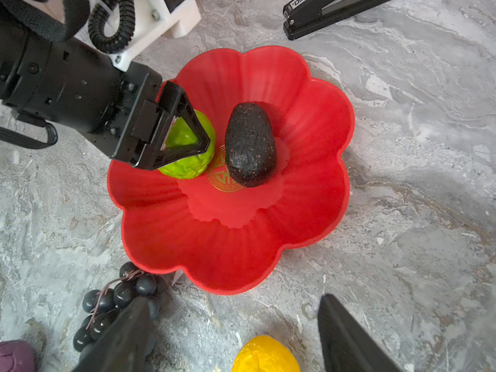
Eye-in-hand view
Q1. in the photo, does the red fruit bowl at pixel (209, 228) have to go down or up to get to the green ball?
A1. up

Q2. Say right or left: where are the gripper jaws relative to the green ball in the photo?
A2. right

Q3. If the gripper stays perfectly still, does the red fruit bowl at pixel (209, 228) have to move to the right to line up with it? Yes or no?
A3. yes

